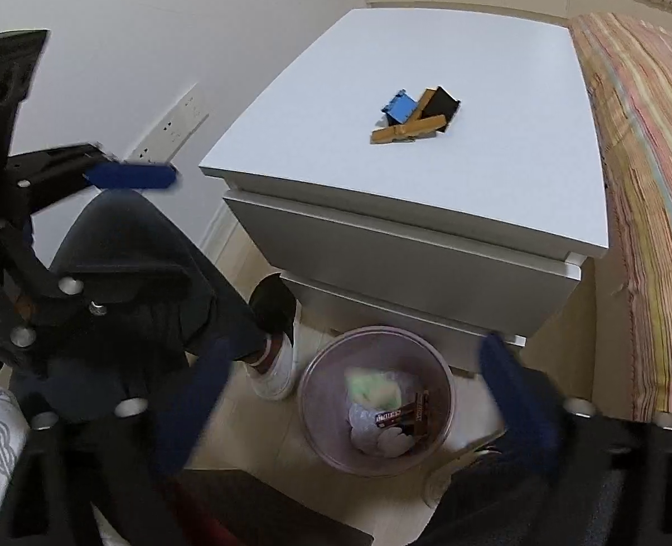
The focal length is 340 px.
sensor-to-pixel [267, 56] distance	86.1 centimeters
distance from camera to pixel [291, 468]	58.6 centimeters
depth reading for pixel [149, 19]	47.7 centimeters
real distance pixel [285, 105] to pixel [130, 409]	32.0 centimeters
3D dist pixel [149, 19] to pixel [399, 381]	86.7 centimeters
